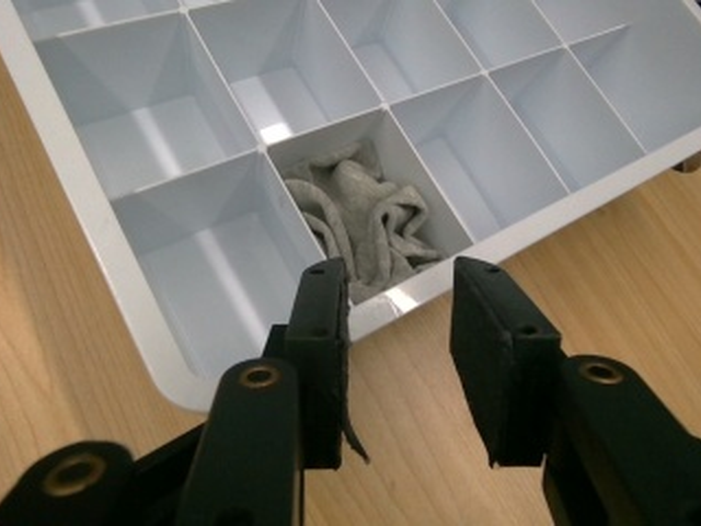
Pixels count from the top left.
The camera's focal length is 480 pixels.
**Question:** Give the pixel coordinates of the crumpled grey cloth.
**Answer:** (x=362, y=213)

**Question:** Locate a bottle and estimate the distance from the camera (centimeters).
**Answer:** I can't tell, because I don't see any bottle.

